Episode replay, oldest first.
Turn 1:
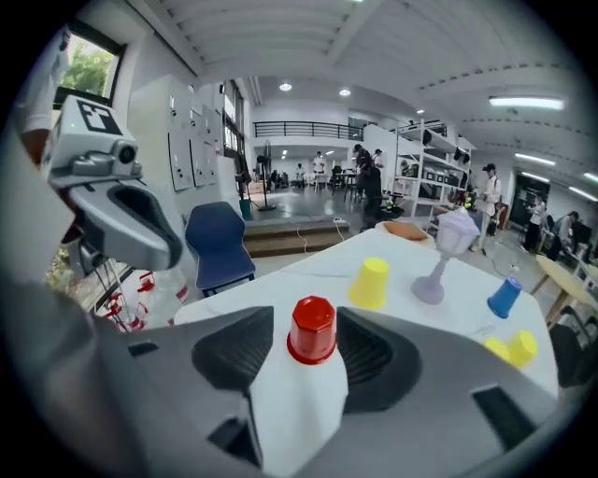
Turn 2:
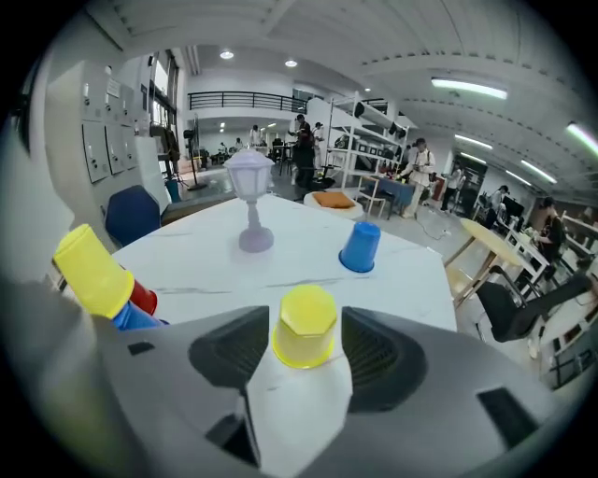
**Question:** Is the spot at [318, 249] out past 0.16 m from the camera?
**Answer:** yes

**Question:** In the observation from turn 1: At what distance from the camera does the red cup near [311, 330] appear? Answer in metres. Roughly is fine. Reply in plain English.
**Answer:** Relative to the camera, the red cup near [311, 330] sits at a depth of 0.13 m.

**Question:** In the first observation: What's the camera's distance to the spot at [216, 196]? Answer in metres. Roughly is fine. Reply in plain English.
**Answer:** The spot at [216, 196] has a depth from the camera of 1.41 m.

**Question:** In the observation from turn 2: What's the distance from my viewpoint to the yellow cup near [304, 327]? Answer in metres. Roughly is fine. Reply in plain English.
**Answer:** From the lens, the yellow cup near [304, 327] is about 0.11 m away.

